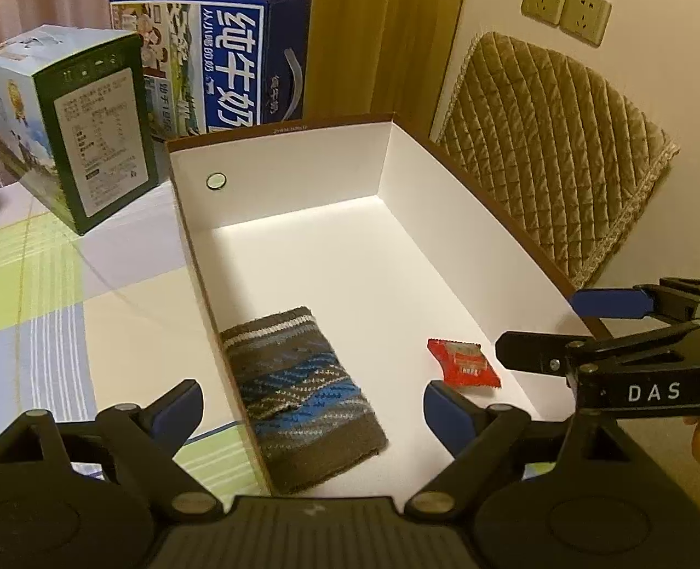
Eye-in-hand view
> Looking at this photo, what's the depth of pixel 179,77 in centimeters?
Roughly 43.2 cm.
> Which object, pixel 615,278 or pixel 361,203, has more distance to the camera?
Pixel 615,278.
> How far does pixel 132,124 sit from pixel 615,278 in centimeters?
Roughly 79.1 cm.
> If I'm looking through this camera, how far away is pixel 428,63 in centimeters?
Roughly 74.4 cm.
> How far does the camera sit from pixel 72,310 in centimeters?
Roughly 32.4 cm.
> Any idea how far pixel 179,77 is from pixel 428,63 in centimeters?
Roughly 52.5 cm.
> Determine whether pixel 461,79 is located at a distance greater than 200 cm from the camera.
No.
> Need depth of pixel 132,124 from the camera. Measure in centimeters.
Roughly 37.5 cm.
